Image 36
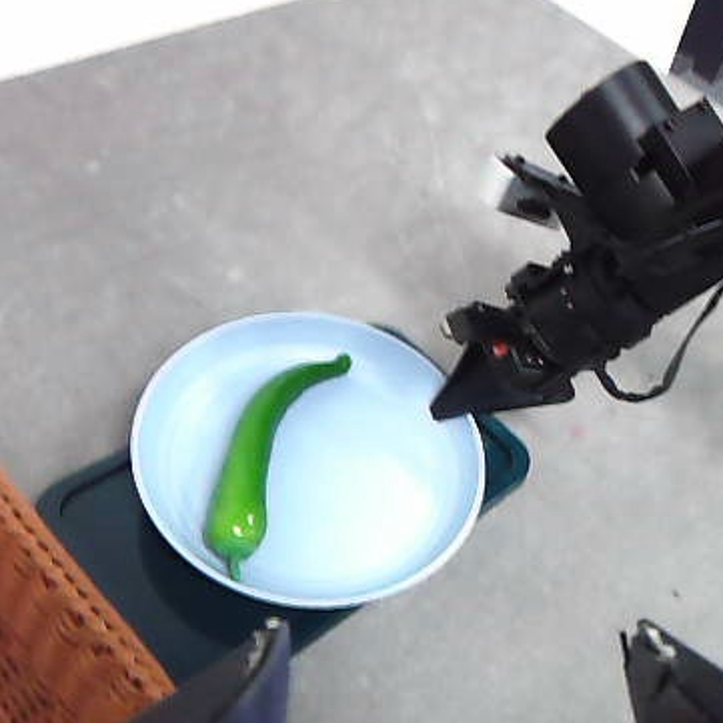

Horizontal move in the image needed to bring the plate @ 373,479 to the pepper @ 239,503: left.
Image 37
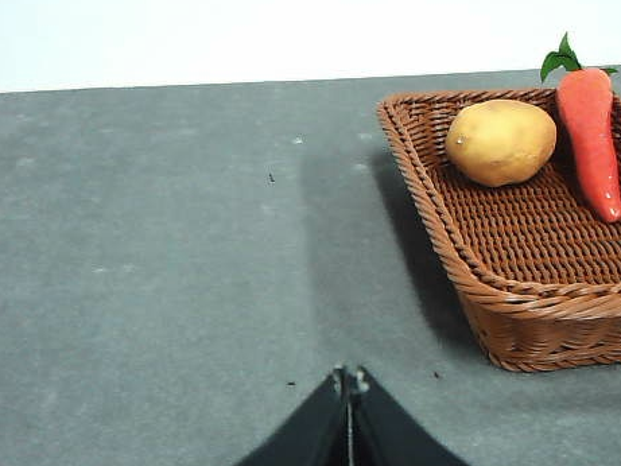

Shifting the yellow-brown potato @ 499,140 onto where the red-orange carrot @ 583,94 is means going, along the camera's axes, 7.0 centimetres to the right, 3.9 centimetres up and 2.7 centimetres forward.
